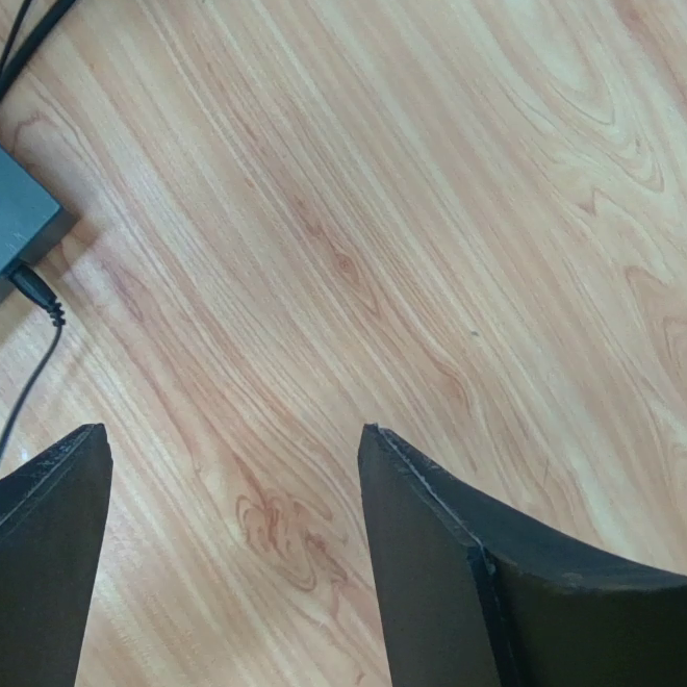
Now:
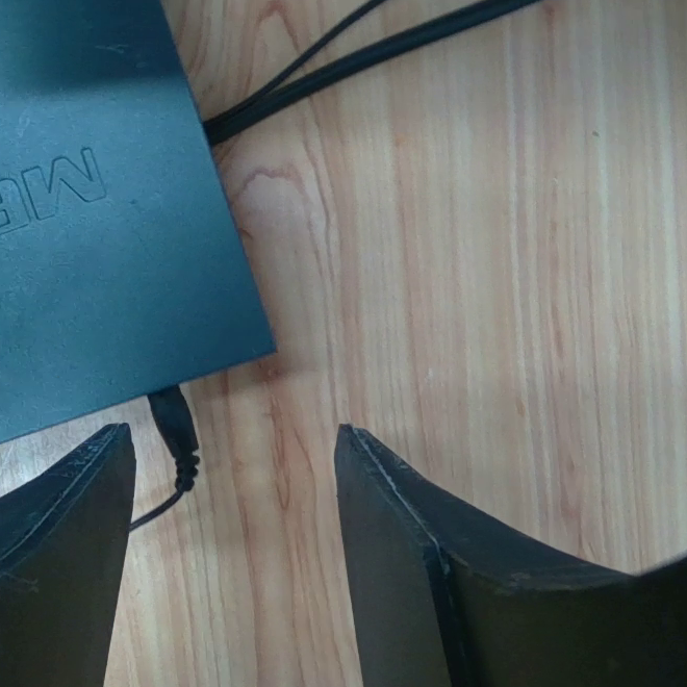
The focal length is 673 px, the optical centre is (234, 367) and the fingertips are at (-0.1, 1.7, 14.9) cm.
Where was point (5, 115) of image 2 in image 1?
out of view
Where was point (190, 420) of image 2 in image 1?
[43, 281]
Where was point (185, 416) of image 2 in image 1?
[40, 282]
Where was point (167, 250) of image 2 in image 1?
out of view
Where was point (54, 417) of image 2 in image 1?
out of view
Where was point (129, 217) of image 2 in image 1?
out of view
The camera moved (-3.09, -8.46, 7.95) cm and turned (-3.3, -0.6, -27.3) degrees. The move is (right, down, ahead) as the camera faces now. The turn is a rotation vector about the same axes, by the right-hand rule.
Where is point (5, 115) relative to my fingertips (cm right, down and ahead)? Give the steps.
In image 1: out of view, so can't triangulate
Estimated depth ≈ 14.4 cm
Right of the camera = (x − centre x) × depth / focal length = (5 − 234) × 14.4 / 673 = -4.9 cm
Down from the camera = (y − centre y) × depth / focal length = (115 − 367) × 14.4 / 673 = -5.4 cm
From the fingertips = (right, down, depth) − fingertips = (-4.9, -5.4, 14.4) − (-0.1, 1.7, 14.9) = (-4.8, -7.1, -0.5) cm
If I closed now, would that point be between the fingertips? no
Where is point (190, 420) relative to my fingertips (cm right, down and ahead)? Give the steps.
In image 1: (43, 281)
Lens distortion: small
Corrected for the turn = (43, 281) rotated by (3.3, 0.6, 27.3) degrees = (118, 165)
Shift in y = 165 − 420 = -255 px
Pixels from centre = 165 − 367 = -202 px
Depth = (focal length × move down − pixels from centre × move ahead) / shift = (673 × (-8.46) − (-202) × 7.95) / (-255) = (-5693.58 − (-1605.9)) / (-255) = -4087.68 / (-255) = 16.0 cm
Right of the camera = (x − centre x) × depth / focal length = (190 − 234) × 16.0 / 673 = -1.0 cm
Down from the camera = (y − centre y) × depth / focal length = (420 − 367) × 16.0 / 673 = 1.3 cm
From the fingertips = (right, down, depth) − fingertips = (-1.0, 1.3, 16.0) − (-0.1, 1.7, 14.9) = (-0.9, -0.4, 1.1) cm
If I closed now, would that point be between the fingertips? maybe
